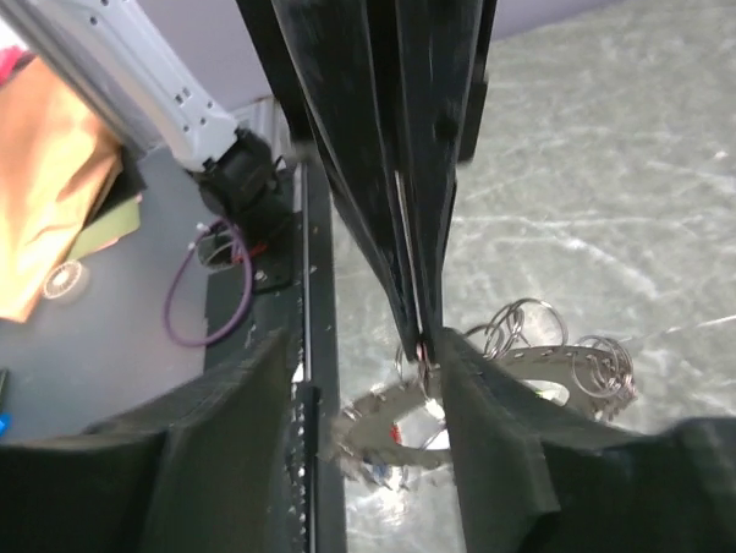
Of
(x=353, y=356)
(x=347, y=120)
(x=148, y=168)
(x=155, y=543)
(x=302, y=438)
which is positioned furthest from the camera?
(x=148, y=168)

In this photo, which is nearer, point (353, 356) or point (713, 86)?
point (353, 356)

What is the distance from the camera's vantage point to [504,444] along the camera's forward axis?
68 mm

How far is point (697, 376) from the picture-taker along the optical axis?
0.39 meters

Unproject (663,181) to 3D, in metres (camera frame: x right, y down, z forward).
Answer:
(0.311, -0.100, 0.496)

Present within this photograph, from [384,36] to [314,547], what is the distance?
0.41 m

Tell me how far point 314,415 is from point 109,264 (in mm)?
411

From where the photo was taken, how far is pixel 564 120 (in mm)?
584

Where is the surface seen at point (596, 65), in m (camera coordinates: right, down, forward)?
(0.300, -0.277, 0.621)

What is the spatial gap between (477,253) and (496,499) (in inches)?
18.23

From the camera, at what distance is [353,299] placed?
1.755ft

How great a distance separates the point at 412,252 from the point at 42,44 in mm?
762

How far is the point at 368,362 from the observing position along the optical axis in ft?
1.59

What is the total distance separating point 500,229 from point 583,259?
0.09 m

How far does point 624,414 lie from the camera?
1.276 feet

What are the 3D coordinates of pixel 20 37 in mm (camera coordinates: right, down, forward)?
(-471, -323, 656)

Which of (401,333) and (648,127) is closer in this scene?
(401,333)

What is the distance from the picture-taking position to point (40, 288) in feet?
2.26

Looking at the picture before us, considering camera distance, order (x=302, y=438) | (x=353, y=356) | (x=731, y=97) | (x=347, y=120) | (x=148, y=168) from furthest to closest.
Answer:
(x=148, y=168) > (x=731, y=97) > (x=353, y=356) > (x=302, y=438) > (x=347, y=120)

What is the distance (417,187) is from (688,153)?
50.2 cm

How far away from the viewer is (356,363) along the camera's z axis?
49.0 cm

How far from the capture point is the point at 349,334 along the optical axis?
511mm

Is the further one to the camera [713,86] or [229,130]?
[713,86]
